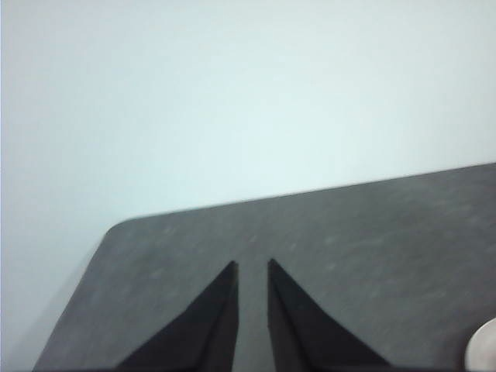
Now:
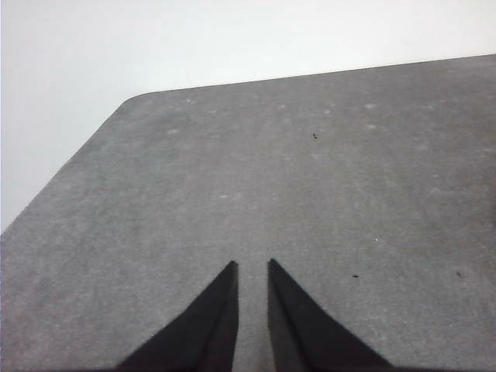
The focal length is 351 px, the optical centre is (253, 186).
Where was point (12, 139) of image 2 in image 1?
out of view
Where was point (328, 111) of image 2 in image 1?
[292, 245]
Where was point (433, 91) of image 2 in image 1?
[378, 218]
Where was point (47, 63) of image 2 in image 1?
[34, 202]
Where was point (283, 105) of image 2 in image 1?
[253, 236]
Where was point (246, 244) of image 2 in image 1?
out of view
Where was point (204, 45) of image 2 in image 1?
[180, 179]
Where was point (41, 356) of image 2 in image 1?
out of view
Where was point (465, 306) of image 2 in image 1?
out of view
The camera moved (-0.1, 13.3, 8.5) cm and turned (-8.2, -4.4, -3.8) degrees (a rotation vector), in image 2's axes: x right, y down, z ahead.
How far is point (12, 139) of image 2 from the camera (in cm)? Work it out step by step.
Same point in image 1: out of view, so can't triangulate
Estimated depth ≈ 74.4 cm
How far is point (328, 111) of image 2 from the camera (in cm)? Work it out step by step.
Same point in image 1: (292, 245)
Lens distortion: small
Without the rotation = (292, 245) rotated by (8.2, 4.4, 3.8) degrees = (317, 198)
Parallax in y = 198 − 111 = 87 px
Pixels from centre = 198 − 186 = 12 px
Depth = (focal length × move down − pixels from centre × move ahead) ÷ parallax = (351 × 13.3 − 12 × 8.5) ÷ 87 = (4668.3 − 102) ÷ 87 = 4566.3 ÷ 87 = 52.5 cm
